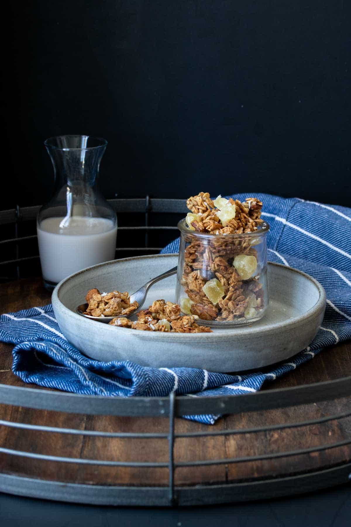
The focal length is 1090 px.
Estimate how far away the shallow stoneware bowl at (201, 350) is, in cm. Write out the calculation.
Edges: (51, 302), (322, 323)
Actual size ≈ 21.1 cm
Apparent size = √((322 − 51)² + (323 − 302)²) = 272 px
Distance from the camera = focal length × actual size / apparent size = 1090 × 21.1 / 272 = 84.6 cm
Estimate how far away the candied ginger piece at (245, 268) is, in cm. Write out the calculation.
Edges: (244, 254), (244, 280)
Actual size ≈ 2.1 cm
Apparent size = 280 − 254 = 26 px
Distance from the camera = focal length × actual size / apparent size = 1090 × 2.1 / 26 = 88.0 cm
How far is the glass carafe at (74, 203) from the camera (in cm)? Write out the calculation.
Edges: (54, 137), (53, 287)
Actual size ≈ 14.2 cm
Apparent size = √((54 − 53)² + (287 − 137)²) = 150 px
Distance from the camera = focal length × actual size / apparent size = 1090 × 14.2 / 150 = 103.2 cm
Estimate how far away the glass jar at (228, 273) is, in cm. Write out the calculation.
Edges: (221, 235), (221, 326)
Actual size ≈ 7.5 cm
Apparent size = 326 − 235 = 91 px
Distance from the camera = focal length × actual size / apparent size = 1090 × 7.5 / 91 = 89.8 cm
